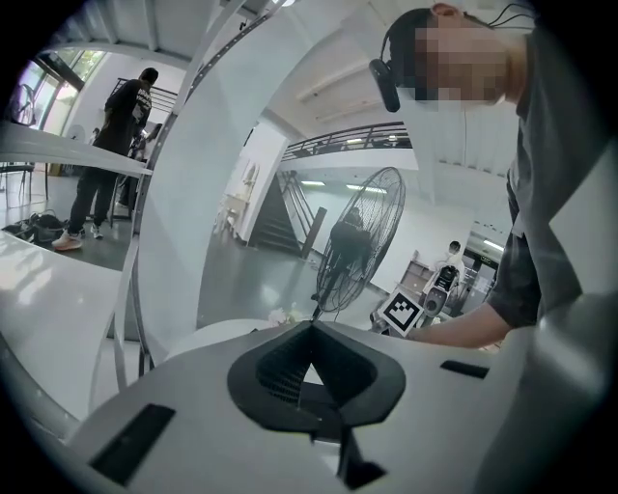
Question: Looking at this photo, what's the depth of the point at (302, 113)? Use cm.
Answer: 407.4 centimeters.

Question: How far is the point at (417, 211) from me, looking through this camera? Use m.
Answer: 2.725 meters.

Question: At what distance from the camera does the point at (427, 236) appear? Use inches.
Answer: 101.4 inches.

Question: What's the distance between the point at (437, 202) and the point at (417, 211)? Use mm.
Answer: 515 millimeters.

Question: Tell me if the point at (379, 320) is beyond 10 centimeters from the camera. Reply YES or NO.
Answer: YES.

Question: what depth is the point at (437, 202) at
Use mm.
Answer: 2456 millimeters.

